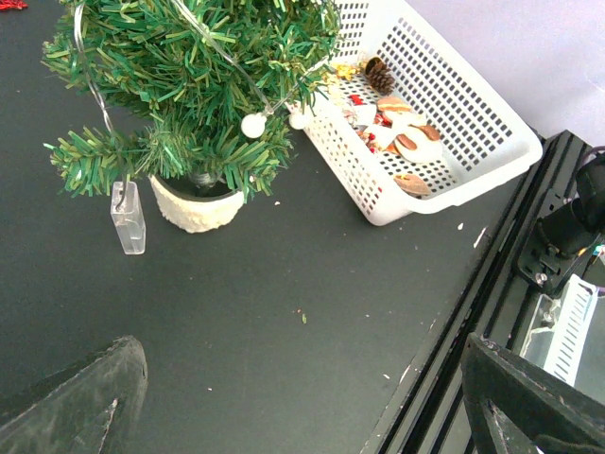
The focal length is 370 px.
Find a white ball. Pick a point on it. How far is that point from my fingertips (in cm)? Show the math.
Where the fingertips would meet: pixel (305, 357), depth ~ 9.6 cm
White ball: pixel (252, 123), depth ~ 24.0 cm
Forward = object depth - fingertip depth = 24.0 - 9.6 = 14.4 cm
Right of the fingertips ~ -3.3 cm
Down from the fingertips ~ -10.2 cm
Straight-line distance = sqrt(forward**2 + right**2 + down**2) = sqrt(14.4**2 + (-3.3)**2 + (-10.2)**2) = 18.0 cm
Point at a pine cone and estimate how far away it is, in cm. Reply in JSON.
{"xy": [381, 79], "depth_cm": 57.9}
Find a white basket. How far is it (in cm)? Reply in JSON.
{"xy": [490, 147], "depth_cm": 50.7}
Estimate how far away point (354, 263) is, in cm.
42.2
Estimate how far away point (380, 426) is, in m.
0.342
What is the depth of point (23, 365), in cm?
28.9
